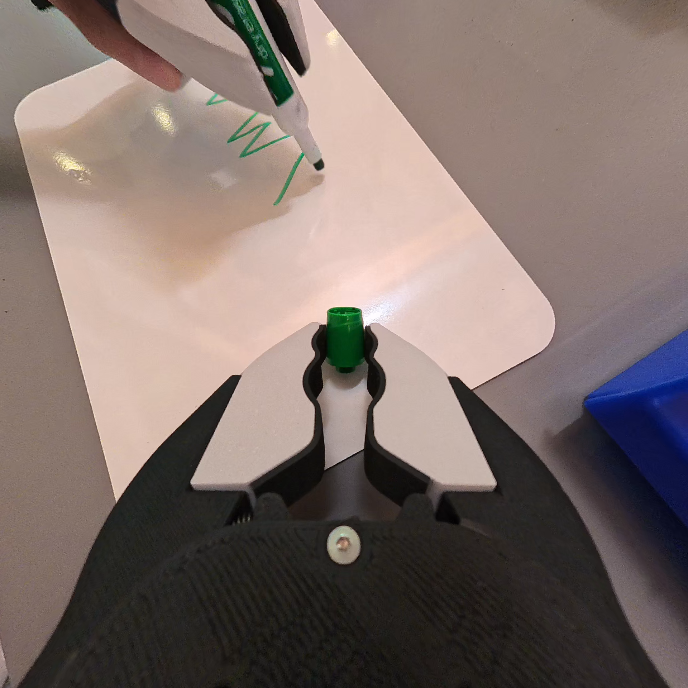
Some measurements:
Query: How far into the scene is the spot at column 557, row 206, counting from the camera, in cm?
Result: around 16.3cm
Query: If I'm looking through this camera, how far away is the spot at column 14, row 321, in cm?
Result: around 16.2cm
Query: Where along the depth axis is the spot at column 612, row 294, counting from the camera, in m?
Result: around 0.148m
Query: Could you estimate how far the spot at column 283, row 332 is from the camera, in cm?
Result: around 15.2cm
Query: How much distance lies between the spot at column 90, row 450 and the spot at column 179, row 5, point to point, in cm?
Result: around 18.7cm
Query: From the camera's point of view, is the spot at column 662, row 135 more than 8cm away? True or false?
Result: true
